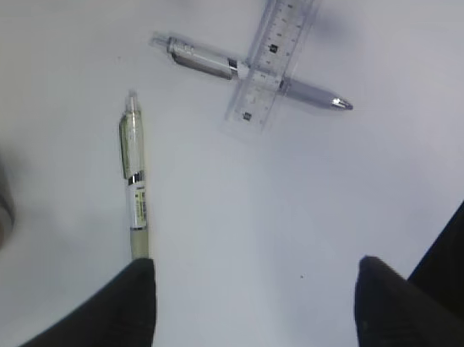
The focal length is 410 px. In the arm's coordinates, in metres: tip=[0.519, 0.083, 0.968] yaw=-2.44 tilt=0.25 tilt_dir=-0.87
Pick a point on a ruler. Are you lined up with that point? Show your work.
Ruler: pixel (292, 6)
Going straight down, the gripper lands at: (252, 190)
Error right in the picture ≈ 0.026 m
Error up in the picture ≈ 0.130 m
Picture right, in the arm's axes = (cos(yaw), sin(yaw)) = (cos(-2.44), sin(-2.44)) = (-0.764, -0.645)
Picture up, in the arm's axes = (-sin(yaw), cos(yaw)) = (0.645, -0.764)
Move = error right · picture right + error up · picture up = 0.026 · (-0.764, -0.645) + 0.130 · (0.645, -0.764) = (0.064, -0.116) m
Goal = tip + move = (0.519, 0.083) + (0.064, -0.116) = (0.583, -0.033) m
Length of the move = √(0.064² + (-0.116)²) = 0.132 m
Lined up (within 0.02 m)? 0.132 ≥ 0.02, so no
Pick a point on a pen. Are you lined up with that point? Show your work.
Pen: pixel (195, 56)
Going straight down, the gripper lands at: (252, 190)
Error right in the picture ≈ -0.040 m
Error up in the picture ≈ 0.095 m
Picture right, in the arm's axes = (cos(yaw), sin(yaw)) = (cos(-2.44), sin(-2.44)) = (-0.764, -0.645)
Picture up, in the arm's axes = (-sin(yaw), cos(yaw)) = (0.645, -0.764)
Move = error right · picture right + error up · picture up = -0.040 · (-0.764, -0.645) + 0.095 · (0.645, -0.764) = (0.092, -0.047) m
Goal = tip + move = (0.519, 0.083) + (0.092, -0.047) = (0.611, 0.036) m
Length of the move = √(0.092² + (-0.047)²) = 0.103 m
Lined up (within 0.02 m)? 0.103 ≥ 0.02, so no
